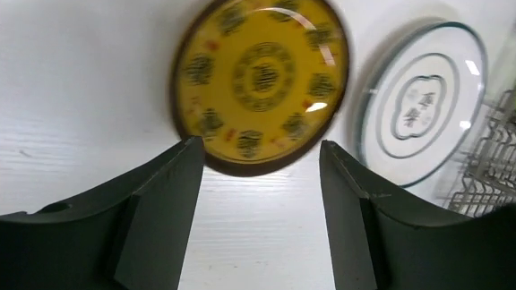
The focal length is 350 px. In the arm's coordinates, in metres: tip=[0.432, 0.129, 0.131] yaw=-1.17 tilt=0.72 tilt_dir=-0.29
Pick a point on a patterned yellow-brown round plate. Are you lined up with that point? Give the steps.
Patterned yellow-brown round plate: pixel (260, 73)
Spot straight below the gripper: (187, 83)
Error right in the image ≈ 0.056 m
Error up in the image ≈ -0.001 m
Image right, in the arm's axes = (cos(yaw), sin(yaw)) = (cos(-1.17), sin(-1.17)) = (0.390, -0.921)
Image up, in the arm's axes = (-sin(yaw), cos(yaw)) = (0.921, 0.390)
Move = error right · image right + error up · image up = 0.056 · (0.390, -0.921) + (-0.001) · (0.921, 0.390) = (0.021, -0.052) m
Target = tip + move = (0.432, 0.129) + (0.021, -0.052) = (0.453, 0.077) m
Distance to move = √(0.021² + (-0.052)²) = 0.056 m
Lined up (within 0.02 m)? 0.056 ≥ 0.02, so no
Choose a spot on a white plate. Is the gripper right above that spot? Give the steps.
White plate: pixel (421, 102)
Spot straight below the gripper: (187, 83)
Error right in the image ≈ 0.243 m
Error up in the image ≈ -0.053 m
Image right, in the arm's axes = (cos(yaw), sin(yaw)) = (cos(-1.17), sin(-1.17)) = (0.390, -0.921)
Image up, in the arm's axes = (-sin(yaw), cos(yaw)) = (0.921, 0.390)
Move = error right · image right + error up · image up = 0.243 · (0.390, -0.921) + (-0.053) · (0.921, 0.390) = (0.046, -0.244) m
Target = tip + move = (0.432, 0.129) + (0.046, -0.244) = (0.478, -0.115) m
Distance to move = √(0.046² + (-0.244)²) = 0.248 m
Lined up (within 0.02 m)? 0.248 ≥ 0.02, so no
